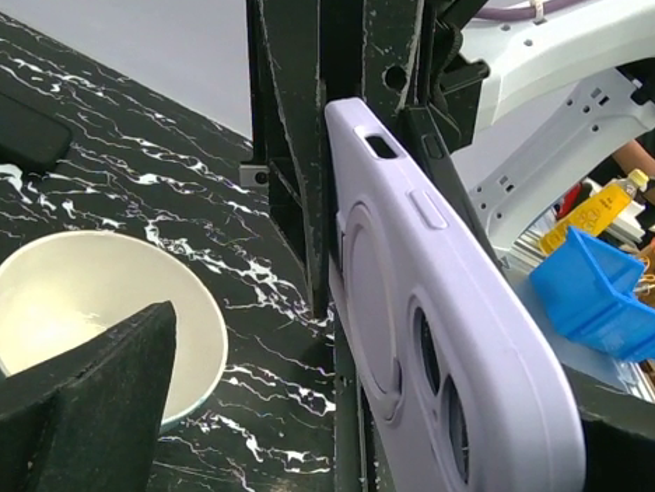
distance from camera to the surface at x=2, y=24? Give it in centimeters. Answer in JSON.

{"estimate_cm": 62.4}

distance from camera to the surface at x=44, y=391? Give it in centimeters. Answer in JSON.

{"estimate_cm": 8.4}

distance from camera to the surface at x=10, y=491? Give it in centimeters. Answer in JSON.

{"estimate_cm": 6.7}

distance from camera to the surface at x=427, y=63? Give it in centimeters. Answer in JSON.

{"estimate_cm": 22.0}

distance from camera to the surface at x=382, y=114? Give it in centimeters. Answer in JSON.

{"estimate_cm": 18.8}

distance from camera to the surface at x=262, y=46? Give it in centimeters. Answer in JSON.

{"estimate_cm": 20.8}

